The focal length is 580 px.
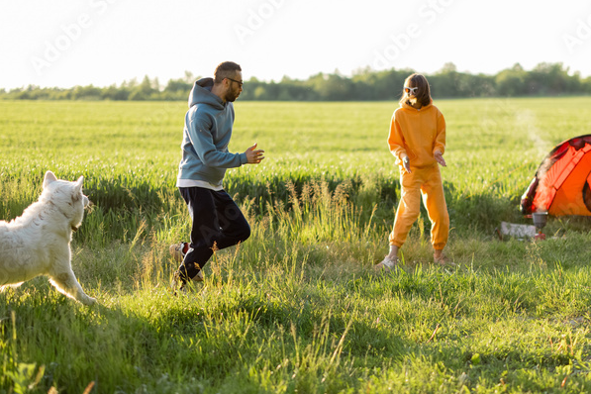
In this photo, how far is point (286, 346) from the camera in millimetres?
4563

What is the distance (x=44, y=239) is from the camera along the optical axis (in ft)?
17.1

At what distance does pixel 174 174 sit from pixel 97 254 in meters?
3.35

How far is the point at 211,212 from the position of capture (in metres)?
5.82

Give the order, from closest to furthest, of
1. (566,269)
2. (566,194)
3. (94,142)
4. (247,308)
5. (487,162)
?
(247,308) < (566,269) < (566,194) < (487,162) < (94,142)

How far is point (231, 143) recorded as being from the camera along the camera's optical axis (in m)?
27.0

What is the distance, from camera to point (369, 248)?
7.84 meters

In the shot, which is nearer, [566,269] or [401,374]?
[401,374]

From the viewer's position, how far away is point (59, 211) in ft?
17.9

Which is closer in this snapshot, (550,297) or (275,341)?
(275,341)

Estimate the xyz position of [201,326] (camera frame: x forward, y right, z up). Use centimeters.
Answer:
(485, -76, -106)

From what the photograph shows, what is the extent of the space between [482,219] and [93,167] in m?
7.40

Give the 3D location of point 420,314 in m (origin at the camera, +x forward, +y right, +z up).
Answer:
(5.33, 1.17, -1.09)

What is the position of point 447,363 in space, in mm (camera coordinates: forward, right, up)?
(4353, 1166, -1273)

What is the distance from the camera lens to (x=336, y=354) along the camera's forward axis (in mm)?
4254

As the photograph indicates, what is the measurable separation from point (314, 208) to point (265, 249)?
180 cm

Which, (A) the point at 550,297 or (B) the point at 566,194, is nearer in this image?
(A) the point at 550,297

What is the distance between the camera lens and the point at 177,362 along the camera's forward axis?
421cm

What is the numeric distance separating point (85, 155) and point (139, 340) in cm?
1349

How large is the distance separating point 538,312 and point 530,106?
215 ft

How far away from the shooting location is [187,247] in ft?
20.3

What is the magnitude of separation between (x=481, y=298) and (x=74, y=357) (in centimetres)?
373

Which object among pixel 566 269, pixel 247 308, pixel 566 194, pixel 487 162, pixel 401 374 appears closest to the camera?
pixel 401 374
